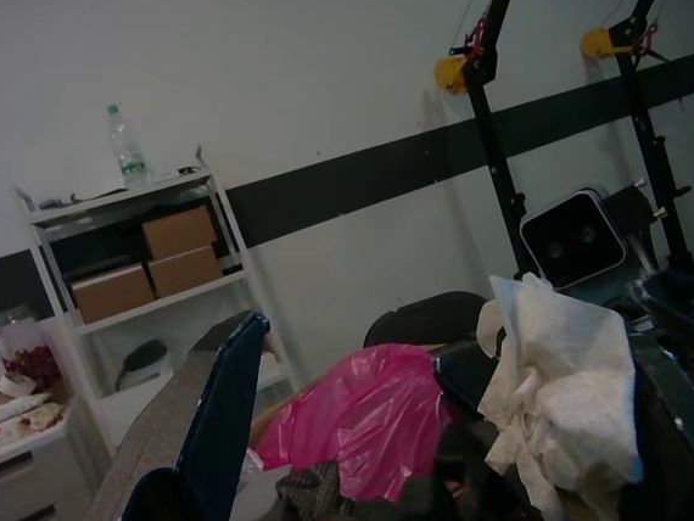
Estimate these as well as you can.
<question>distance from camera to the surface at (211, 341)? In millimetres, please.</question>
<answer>Depth: 95 mm.</answer>
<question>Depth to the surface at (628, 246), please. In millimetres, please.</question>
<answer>About 203 mm.</answer>
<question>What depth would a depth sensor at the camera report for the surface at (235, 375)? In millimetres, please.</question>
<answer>88 mm or so.</answer>
